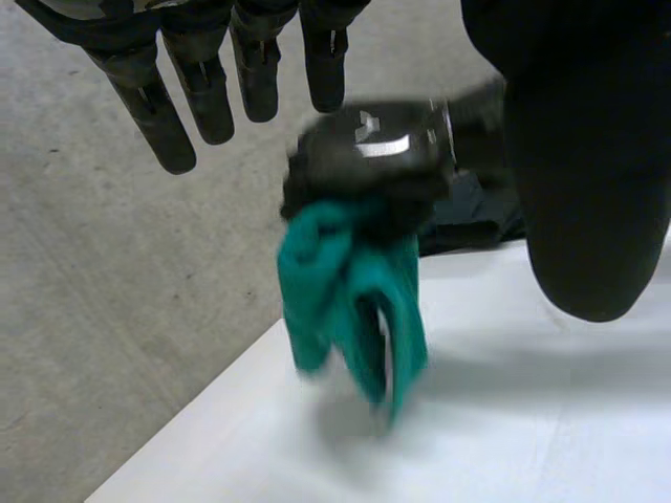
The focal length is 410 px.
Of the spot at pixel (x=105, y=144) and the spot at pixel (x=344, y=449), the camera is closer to the spot at pixel (x=344, y=449).
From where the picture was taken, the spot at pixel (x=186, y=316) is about 68.0 cm away.
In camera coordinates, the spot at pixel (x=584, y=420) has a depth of 30.6 cm.
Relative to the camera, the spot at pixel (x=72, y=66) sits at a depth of 60.6 cm.
